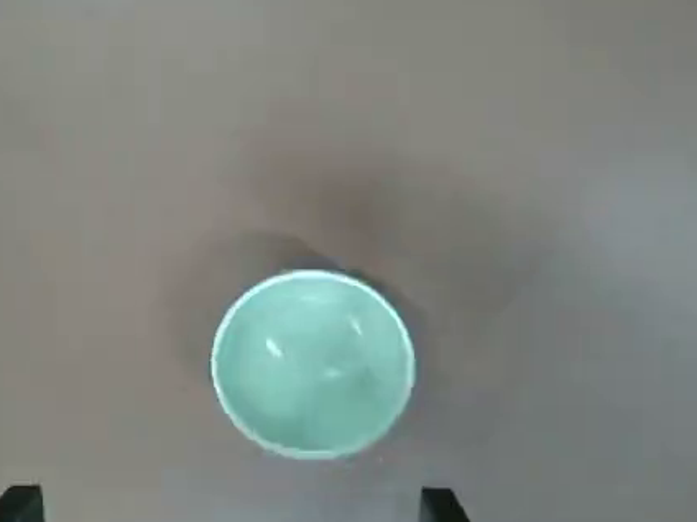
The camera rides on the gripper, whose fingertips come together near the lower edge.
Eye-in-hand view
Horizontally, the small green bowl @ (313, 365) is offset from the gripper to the right.
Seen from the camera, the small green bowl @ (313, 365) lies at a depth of 42 centimeters.
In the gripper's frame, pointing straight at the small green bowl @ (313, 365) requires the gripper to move down.
